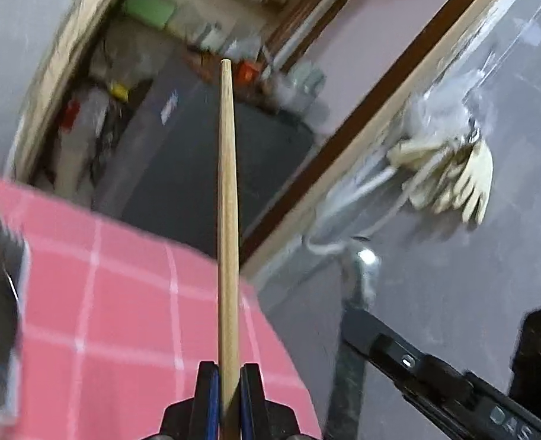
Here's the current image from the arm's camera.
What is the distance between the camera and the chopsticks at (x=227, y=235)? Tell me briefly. The estimated depth of the chopsticks at (x=227, y=235) from the camera is 5.3 in.
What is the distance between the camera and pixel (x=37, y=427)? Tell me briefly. The estimated depth of pixel (x=37, y=427) from the camera is 8.0 in.
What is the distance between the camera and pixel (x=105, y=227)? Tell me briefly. The estimated depth of pixel (x=105, y=227) from the camera is 17.0 in.
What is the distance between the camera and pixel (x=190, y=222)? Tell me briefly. The estimated depth of pixel (x=190, y=222) from the camera is 52.1 in.
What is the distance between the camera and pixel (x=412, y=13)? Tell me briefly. The estimated depth of pixel (x=412, y=13) from the camera is 46.0 in.
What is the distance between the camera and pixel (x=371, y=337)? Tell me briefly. The estimated depth of pixel (x=371, y=337) from the camera is 6.8 in.
